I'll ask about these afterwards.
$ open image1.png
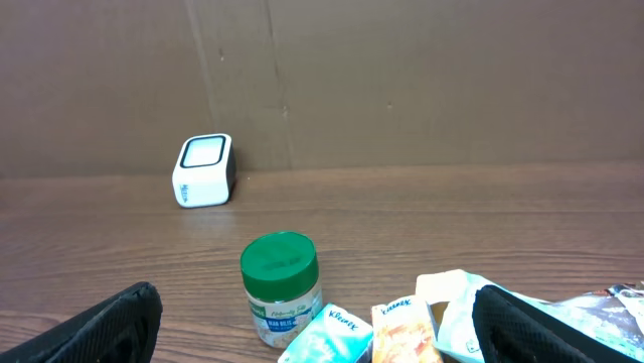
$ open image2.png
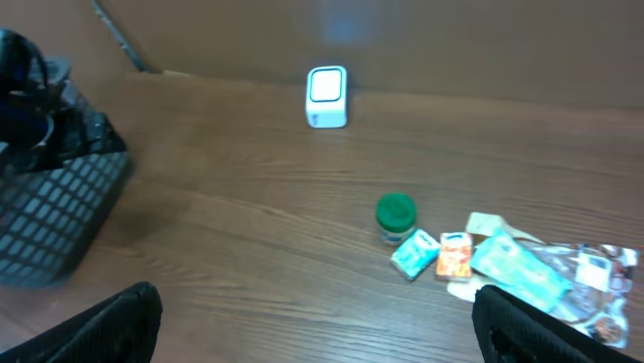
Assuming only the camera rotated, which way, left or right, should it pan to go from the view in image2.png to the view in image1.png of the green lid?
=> Right.
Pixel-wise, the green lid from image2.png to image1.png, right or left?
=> Left.
